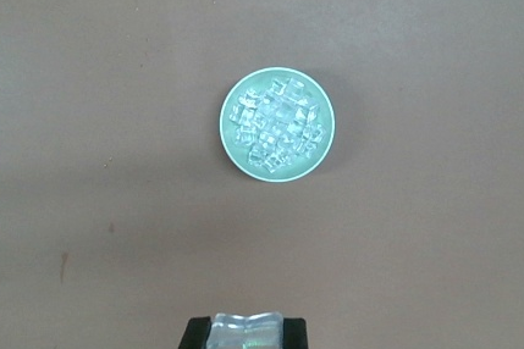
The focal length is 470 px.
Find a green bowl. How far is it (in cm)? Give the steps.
Location: (259, 81)
Opposite edges: (220, 124), (334, 124)
Size in the image = 334 − 220 = 114 px
Physical size ≈ 13.5 cm
Depth = focal length × physical size / size in the image = 470 × 13.5 / 114 = 55.7 cm
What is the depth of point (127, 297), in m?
0.650
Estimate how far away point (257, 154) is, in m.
0.580
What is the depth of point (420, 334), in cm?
66.0
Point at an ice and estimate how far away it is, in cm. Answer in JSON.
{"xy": [243, 345], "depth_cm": 15.1}
